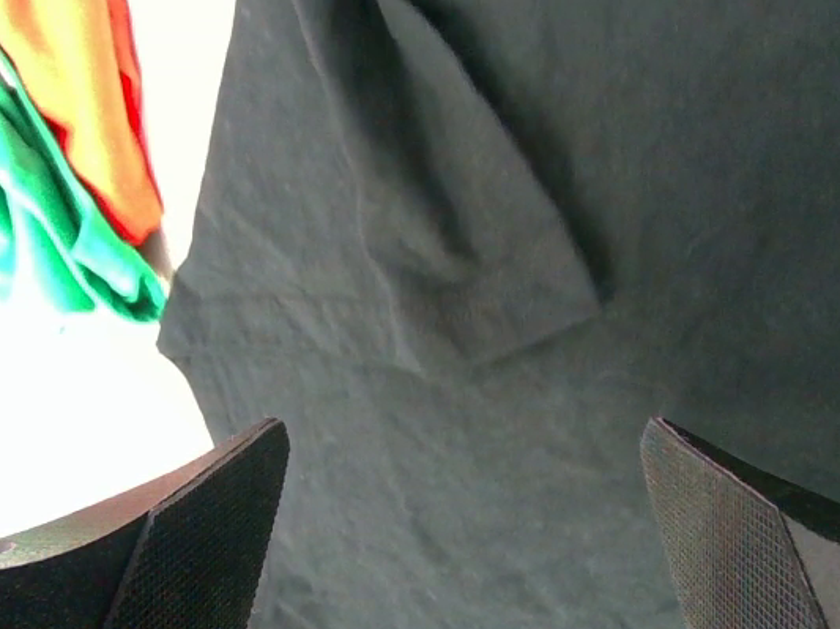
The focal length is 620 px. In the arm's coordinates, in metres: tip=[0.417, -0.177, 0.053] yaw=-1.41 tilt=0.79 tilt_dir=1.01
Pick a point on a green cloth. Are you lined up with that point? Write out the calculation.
Green cloth: at (46, 248)
Spot straight below the gripper: (542, 387)
Gap right in the picture ≈ -0.228 m
Gap up in the picture ≈ 0.019 m
Picture right, in the arm's axes = (cos(yaw), sin(yaw)) = (cos(-1.41), sin(-1.41)) = (0.160, -0.987)
Picture up, in the arm's axes = (-sin(yaw), cos(yaw)) = (0.987, 0.160)
Move = gap right · picture right + gap up · picture up = -0.228 · (0.160, -0.987) + 0.019 · (0.987, 0.160) = (-0.018, 0.228) m
Target = tip + move = (0.417, -0.177) + (-0.018, 0.228) = (0.399, 0.051) m
Length of the move = √((-0.018)² + 0.228²) = 0.229 m
Lined up (within 0.02 m)? 0.229 ≥ 0.02, so no
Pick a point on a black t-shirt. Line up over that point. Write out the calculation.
Black t-shirt: at (512, 221)
Spot straight below the gripper: (542, 387)
Gap right in the picture ≈ -0.007 m
Gap up in the picture ≈ 0.047 m
Picture right, in the arm's axes = (cos(yaw), sin(yaw)) = (cos(-1.41), sin(-1.41)) = (0.160, -0.987)
Picture up, in the arm's axes = (-sin(yaw), cos(yaw)) = (0.987, 0.160)
Move = gap right · picture right + gap up · picture up = -0.007 · (0.160, -0.987) + 0.047 · (0.987, 0.160) = (0.045, 0.014) m
Target = tip + move = (0.417, -0.177) + (0.045, 0.014) = (0.462, -0.163) m
Length of the move = √(0.045² + 0.014²) = 0.047 m
Lined up to begin with (within 0.02 m)? 0.047 ≥ 0.02, so no
